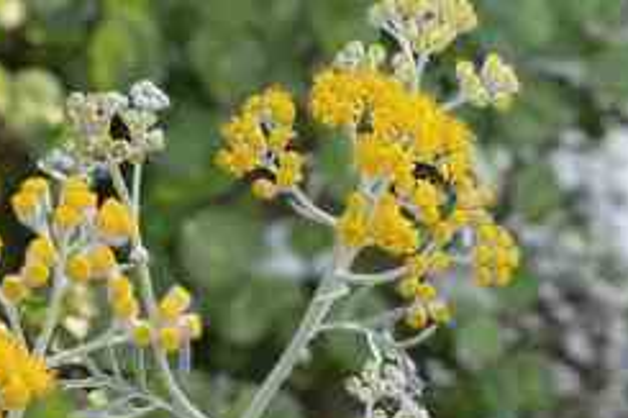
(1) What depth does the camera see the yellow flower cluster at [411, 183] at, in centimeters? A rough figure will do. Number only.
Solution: 81
